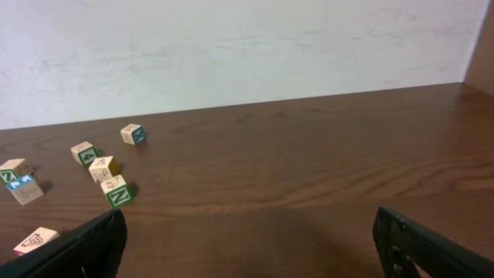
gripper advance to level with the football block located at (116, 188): 20.7 cm
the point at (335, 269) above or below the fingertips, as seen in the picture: below
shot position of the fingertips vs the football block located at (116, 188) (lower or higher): lower
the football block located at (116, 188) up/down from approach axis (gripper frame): 13.2 cm down
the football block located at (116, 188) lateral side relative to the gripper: left
